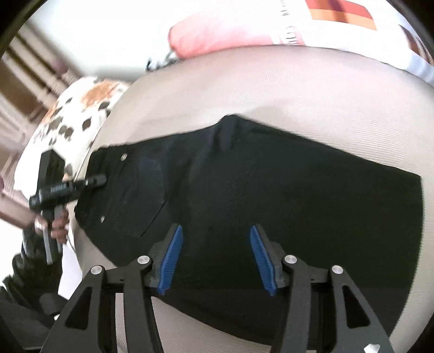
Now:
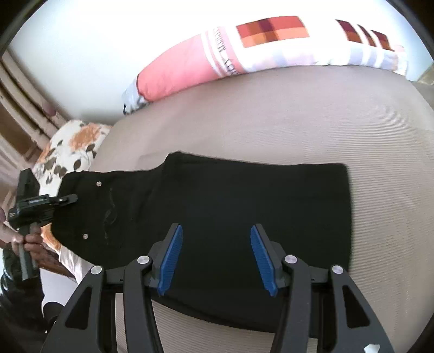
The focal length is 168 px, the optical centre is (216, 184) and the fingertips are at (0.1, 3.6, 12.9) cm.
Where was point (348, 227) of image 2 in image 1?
[418, 240]
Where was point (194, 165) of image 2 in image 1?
[263, 135]
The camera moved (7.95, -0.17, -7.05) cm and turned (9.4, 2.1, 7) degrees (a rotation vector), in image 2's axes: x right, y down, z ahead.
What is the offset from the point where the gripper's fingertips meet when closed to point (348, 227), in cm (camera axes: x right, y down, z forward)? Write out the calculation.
Same point in image 1: (418, 240)
Lens distortion: too large to triangulate
Depth ~ 13.8 cm
Right of the camera ~ 14.6 cm
Down from the camera ~ 4.8 cm
From the fingertips = (right, down, depth) - fingertips = (14.6, 4.8, 13.8) - (0.1, 3.6, 12.9) = (14.5, 1.2, 0.9) cm
Between the fingers? no
